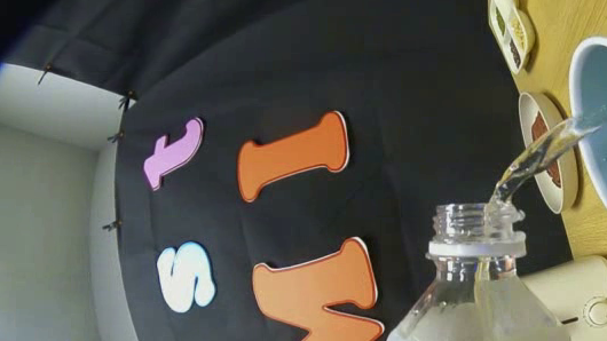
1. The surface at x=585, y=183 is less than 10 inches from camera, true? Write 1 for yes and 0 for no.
0
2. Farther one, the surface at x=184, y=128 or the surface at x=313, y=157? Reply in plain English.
Of the surface at x=184, y=128 and the surface at x=313, y=157, the camera is farther from the surface at x=184, y=128.
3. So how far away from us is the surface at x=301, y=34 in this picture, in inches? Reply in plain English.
The depth at the surface at x=301, y=34 is 41.5 inches.
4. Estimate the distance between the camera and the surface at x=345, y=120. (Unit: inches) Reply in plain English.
The surface at x=345, y=120 has a depth from the camera of 33.6 inches.
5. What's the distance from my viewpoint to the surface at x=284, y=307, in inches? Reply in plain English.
The depth at the surface at x=284, y=307 is 30.8 inches.
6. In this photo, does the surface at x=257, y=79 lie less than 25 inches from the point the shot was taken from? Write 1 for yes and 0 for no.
0
